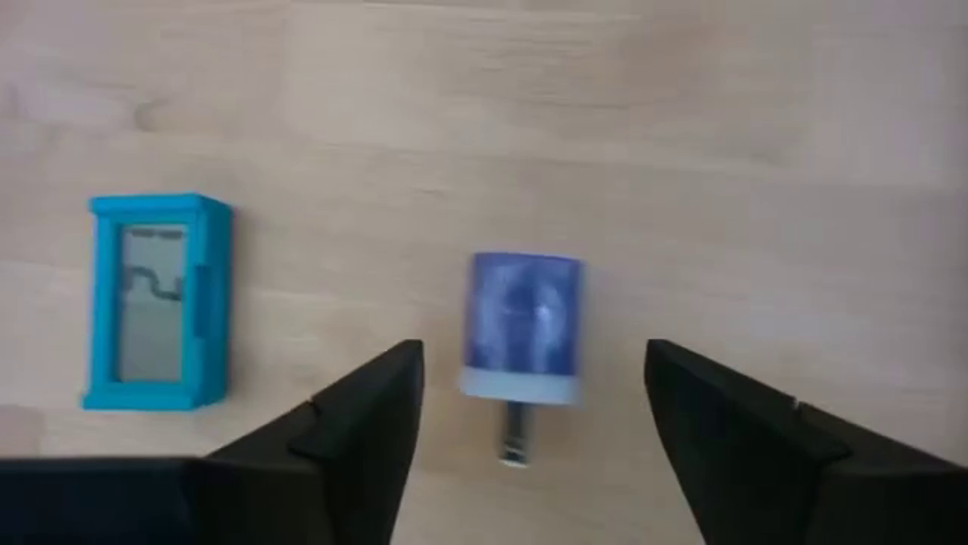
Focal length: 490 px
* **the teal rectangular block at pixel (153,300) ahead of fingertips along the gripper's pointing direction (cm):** 3.7
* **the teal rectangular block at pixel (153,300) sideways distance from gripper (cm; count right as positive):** -11.1
